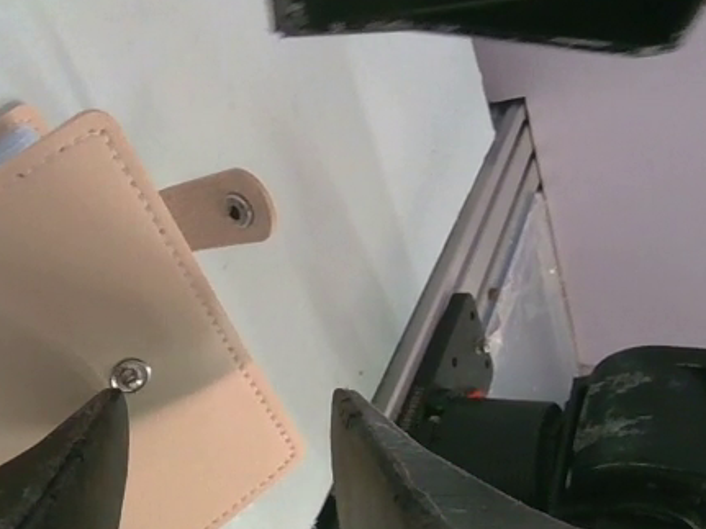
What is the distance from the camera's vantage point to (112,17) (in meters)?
0.21

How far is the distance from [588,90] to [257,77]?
36.5 centimetres

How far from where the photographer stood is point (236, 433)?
16.0 cm

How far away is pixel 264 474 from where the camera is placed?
167mm

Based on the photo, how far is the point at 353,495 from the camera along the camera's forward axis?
11.3 centimetres

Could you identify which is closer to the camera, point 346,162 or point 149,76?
point 149,76

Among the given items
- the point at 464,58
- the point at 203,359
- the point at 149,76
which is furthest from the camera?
the point at 464,58

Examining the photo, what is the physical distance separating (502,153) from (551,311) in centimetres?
16.2

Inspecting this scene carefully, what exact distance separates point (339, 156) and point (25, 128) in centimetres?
17.0

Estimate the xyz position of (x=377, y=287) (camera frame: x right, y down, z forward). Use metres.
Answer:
(0.010, 0.012, 0.351)

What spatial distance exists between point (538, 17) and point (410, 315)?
0.24 metres

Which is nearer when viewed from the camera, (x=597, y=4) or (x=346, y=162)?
(x=597, y=4)

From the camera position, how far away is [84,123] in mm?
122

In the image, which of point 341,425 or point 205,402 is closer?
point 341,425

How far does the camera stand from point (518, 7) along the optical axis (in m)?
0.15

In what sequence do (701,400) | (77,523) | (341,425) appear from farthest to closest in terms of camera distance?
(701,400) → (341,425) → (77,523)

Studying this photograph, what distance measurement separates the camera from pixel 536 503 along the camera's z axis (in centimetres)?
32.2

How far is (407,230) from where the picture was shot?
38.5cm

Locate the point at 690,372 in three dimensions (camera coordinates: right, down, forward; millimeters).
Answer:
(140, 47, 322)

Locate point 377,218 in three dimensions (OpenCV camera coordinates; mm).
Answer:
(10, -22, 355)

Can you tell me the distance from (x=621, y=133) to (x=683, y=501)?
35.6cm

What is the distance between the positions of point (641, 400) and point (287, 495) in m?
0.15

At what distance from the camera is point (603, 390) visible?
330mm
